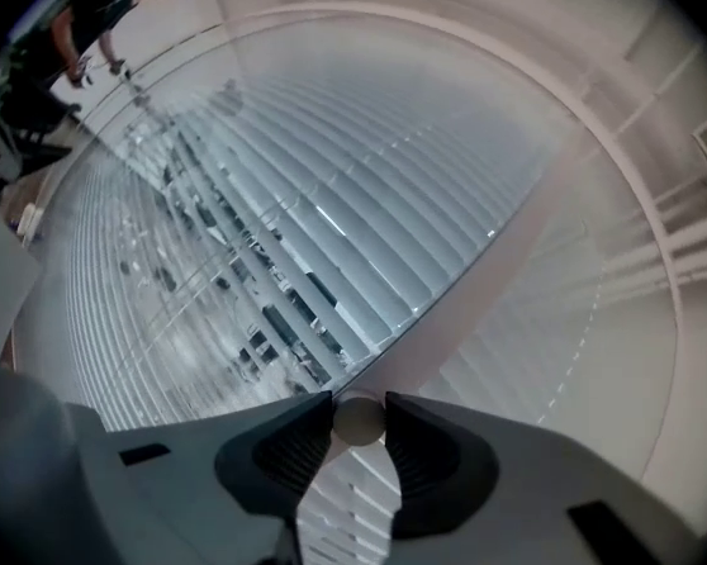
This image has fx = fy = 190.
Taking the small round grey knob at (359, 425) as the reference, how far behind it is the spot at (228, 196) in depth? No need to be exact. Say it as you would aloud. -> eight centimetres
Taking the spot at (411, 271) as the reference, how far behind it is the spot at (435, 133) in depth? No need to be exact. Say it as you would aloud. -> five centimetres
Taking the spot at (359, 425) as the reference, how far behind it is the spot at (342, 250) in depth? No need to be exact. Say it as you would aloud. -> seven centimetres
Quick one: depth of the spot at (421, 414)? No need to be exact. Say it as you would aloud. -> seven centimetres
